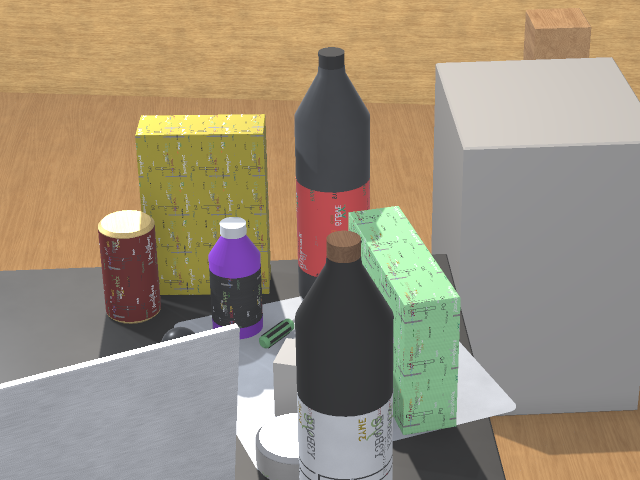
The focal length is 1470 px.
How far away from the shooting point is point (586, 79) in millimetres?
3176

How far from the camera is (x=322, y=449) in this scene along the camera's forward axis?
1.334 metres

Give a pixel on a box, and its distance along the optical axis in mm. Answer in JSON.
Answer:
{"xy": [202, 191], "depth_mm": 1741}

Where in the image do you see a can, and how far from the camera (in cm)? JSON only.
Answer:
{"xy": [129, 266], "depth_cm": 171.1}

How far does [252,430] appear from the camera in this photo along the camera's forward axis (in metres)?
1.558

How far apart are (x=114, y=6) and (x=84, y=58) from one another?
21.1 cm

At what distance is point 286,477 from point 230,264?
30.2 centimetres

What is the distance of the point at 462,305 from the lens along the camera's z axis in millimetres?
3046

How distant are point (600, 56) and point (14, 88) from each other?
1.890m

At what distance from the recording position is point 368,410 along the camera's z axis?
4.308ft

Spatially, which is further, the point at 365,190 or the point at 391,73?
the point at 391,73

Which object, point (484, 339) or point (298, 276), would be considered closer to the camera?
point (298, 276)

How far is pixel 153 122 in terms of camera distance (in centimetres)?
173.9

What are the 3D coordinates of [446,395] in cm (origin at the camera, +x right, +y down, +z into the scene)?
(13.2, 16.2, 153.5)

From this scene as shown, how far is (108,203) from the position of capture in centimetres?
411.5

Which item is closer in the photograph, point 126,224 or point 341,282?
point 341,282

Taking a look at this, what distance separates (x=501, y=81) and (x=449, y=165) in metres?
0.229

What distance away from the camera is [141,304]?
5.704ft

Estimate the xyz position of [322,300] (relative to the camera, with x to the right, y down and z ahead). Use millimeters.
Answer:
(2, 53, 1280)
